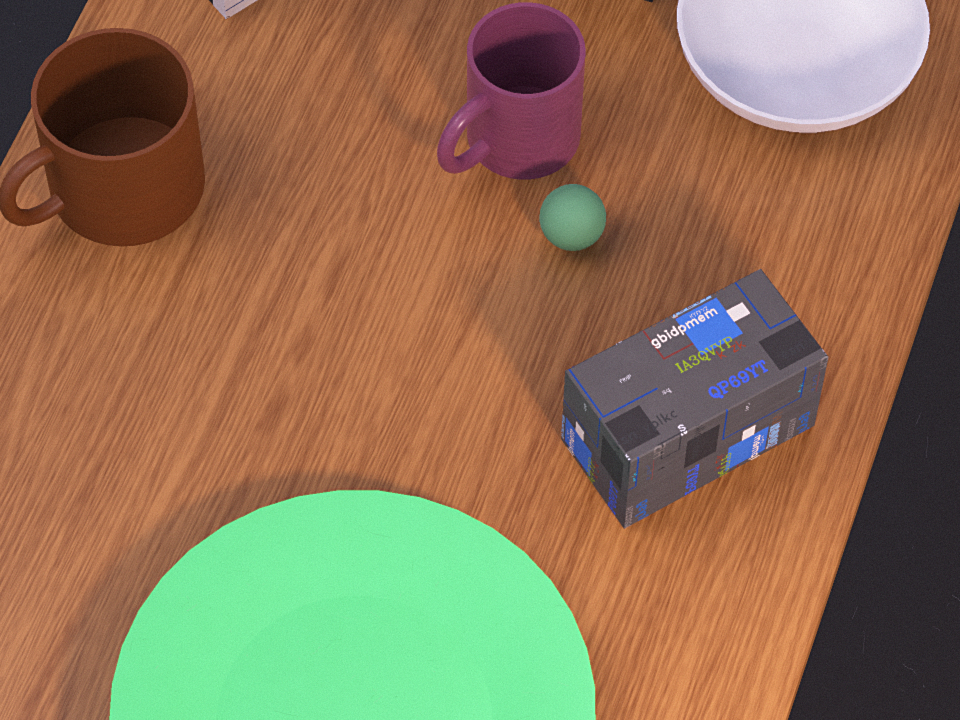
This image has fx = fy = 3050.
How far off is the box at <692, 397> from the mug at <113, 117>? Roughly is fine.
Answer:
0.4 m
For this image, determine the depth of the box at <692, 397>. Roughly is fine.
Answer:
1.6 m
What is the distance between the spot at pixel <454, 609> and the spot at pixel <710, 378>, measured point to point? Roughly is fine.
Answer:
0.2 m
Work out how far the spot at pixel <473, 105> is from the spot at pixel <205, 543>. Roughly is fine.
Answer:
0.3 m
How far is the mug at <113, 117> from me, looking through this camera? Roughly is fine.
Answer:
1.8 m
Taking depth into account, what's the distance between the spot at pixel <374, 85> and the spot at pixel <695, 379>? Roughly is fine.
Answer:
0.3 m
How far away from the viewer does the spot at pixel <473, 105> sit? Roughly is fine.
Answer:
1.7 m
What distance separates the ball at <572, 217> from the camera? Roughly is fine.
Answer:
1.7 m
